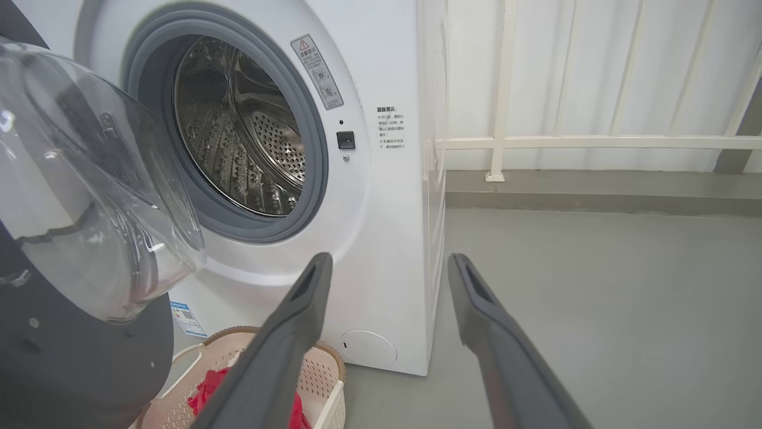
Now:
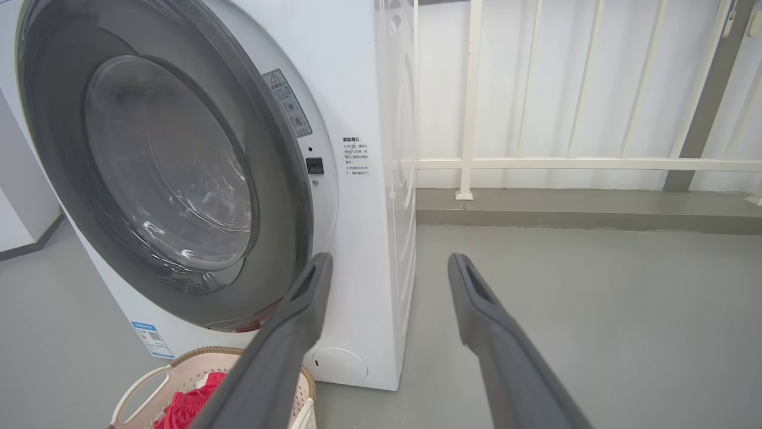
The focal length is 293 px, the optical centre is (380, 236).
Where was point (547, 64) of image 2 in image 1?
[591, 32]
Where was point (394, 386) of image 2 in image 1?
[423, 371]
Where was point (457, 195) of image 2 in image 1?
[487, 177]
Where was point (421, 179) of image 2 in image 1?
[450, 160]
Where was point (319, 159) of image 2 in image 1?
[350, 133]
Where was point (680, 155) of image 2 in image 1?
[736, 132]
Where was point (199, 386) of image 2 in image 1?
[230, 364]
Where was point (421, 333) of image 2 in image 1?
[450, 318]
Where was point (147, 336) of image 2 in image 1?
[181, 315]
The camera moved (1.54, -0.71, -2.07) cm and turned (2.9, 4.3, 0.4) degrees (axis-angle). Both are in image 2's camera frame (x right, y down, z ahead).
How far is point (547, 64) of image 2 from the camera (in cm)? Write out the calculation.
Match in image 1: (591, 32)
Lens distortion: too large to triangulate
Depth by eye: about 107.1 cm
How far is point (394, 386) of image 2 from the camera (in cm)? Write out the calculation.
Match in image 1: (423, 371)
Lens distortion: small
Without the rotation = (423, 371) rotated by (-2.9, -4.3, -0.4) degrees = (403, 388)
Disparity in x = 403 - 394 = 9 px, too small to triangulate
Depth by eye: about 55.2 cm
